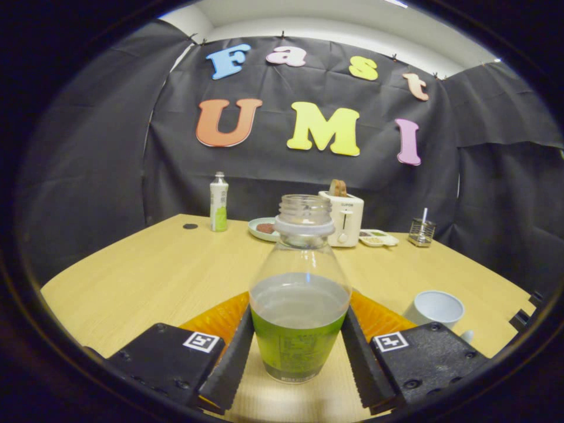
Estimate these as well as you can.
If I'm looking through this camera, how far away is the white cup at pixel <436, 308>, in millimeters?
132 millimeters
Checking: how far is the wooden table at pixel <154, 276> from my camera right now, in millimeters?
273 millimeters
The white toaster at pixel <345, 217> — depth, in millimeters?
515 millimeters
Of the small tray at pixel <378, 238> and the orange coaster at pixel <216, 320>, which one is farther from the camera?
the small tray
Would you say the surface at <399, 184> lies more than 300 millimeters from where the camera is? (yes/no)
yes
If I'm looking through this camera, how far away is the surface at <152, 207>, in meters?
0.775 meters
